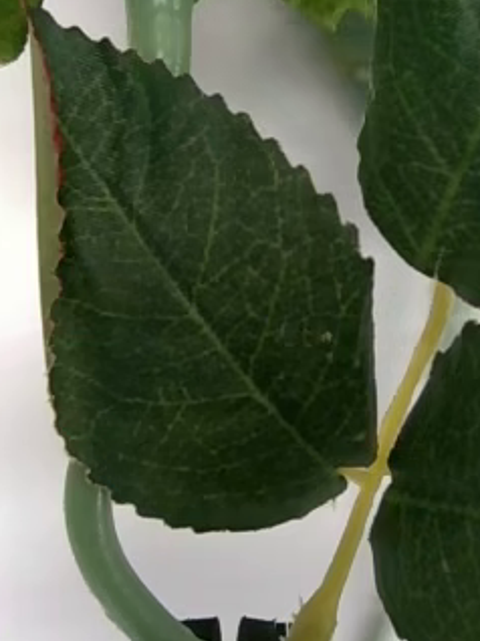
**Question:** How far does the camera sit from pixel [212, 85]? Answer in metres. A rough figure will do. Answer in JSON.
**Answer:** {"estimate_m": 0.20}

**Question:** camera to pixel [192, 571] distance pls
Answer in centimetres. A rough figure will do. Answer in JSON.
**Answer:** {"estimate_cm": 24}

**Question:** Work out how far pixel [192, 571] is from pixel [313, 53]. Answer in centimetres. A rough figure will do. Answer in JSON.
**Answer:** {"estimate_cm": 15}

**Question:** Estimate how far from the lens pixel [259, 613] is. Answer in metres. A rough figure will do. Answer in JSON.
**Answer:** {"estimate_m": 0.25}

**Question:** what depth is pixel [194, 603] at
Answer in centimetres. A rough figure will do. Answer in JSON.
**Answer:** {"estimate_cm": 24}

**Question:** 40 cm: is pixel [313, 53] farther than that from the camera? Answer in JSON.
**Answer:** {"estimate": false}

